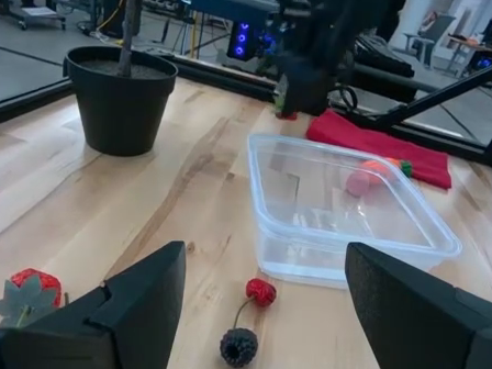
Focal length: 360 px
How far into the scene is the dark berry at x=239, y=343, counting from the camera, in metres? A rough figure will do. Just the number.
0.23
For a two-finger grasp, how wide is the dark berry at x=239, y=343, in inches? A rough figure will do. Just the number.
1
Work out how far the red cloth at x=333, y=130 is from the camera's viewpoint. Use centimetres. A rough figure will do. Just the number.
64
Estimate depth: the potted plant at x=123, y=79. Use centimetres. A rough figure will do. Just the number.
35
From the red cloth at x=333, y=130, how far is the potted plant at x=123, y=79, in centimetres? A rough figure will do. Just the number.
41
